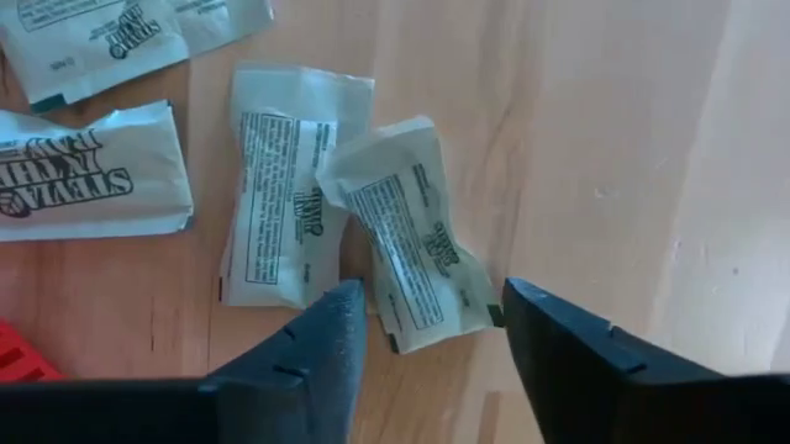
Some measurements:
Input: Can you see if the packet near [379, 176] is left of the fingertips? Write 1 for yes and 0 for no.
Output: 1
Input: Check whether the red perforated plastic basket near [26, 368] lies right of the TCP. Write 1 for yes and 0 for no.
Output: 0
